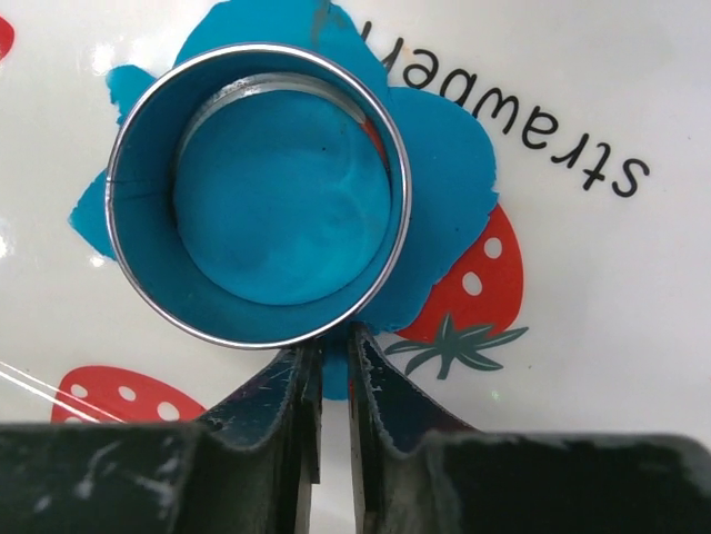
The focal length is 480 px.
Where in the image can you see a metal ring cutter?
(113, 223)

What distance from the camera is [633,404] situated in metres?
0.153

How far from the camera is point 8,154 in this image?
143 mm

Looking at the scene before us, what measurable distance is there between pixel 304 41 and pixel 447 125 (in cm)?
4.6

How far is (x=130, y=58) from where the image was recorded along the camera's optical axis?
13.7 cm

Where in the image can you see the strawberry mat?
(652,334)

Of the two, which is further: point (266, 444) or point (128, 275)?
point (128, 275)

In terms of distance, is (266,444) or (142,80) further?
(142,80)

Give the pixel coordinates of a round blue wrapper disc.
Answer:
(287, 211)

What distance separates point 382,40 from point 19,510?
5.27 inches

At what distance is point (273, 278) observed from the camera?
13.8 cm

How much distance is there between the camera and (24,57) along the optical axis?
0.138 m

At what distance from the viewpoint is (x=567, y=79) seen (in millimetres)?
135

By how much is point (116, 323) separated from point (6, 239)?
43 mm

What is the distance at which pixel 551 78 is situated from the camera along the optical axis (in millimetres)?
135

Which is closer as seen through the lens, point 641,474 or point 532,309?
point 641,474

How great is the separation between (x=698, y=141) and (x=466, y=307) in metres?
0.080

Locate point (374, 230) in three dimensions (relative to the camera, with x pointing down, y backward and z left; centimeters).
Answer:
(-1.0, -13.4, -0.5)

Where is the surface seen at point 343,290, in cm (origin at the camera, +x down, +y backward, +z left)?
(0.7, -13.4, 0.3)

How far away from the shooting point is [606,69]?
0.134 m

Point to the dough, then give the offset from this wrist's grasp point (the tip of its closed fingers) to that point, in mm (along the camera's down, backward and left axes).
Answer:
[452,178], offset (-47, 10, -35)
